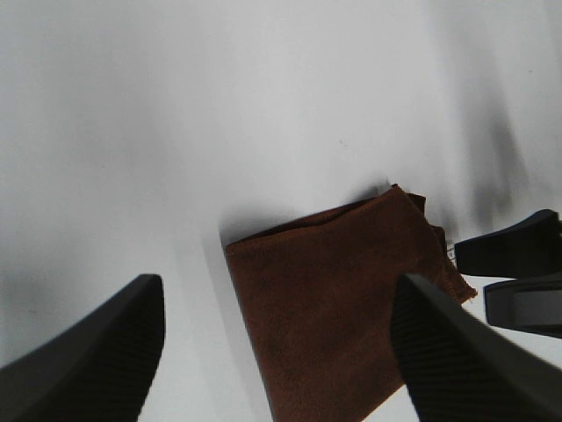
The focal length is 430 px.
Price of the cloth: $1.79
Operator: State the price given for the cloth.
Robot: $1.79
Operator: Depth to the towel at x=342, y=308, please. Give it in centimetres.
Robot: 30.3
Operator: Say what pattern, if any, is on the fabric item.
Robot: No pattern, just plain brown
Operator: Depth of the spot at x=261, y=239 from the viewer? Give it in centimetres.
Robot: 28.4
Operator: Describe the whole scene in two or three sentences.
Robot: A dark brown folded cloth lies on a pale, smooth surface, partly cut off by the bottom edge of the photo. Black gripper fingers reach in from the right, over the edge of the cloth. The rest of the surface in view is empty, with some soft shadows.
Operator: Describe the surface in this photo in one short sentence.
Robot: It is a plain, smooth, pale grey or white surface.
